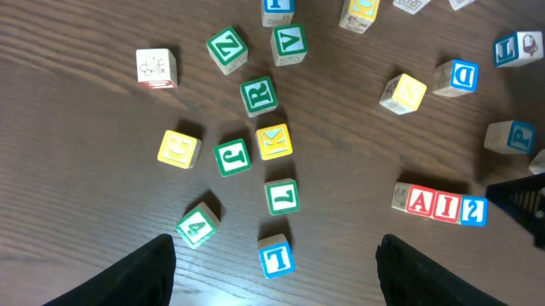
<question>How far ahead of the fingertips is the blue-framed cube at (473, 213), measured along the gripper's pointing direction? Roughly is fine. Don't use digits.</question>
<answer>one hundred sixty-one millimetres</answer>
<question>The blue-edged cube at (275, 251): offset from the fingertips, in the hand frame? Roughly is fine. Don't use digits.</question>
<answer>two millimetres right, one hundred thirty millimetres down, one hundred twenty-seven millimetres forward</answer>
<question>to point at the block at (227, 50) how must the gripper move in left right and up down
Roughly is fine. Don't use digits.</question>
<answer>forty-four millimetres left, forty-four millimetres up</answer>
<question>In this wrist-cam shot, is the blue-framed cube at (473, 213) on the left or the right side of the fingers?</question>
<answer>right</answer>
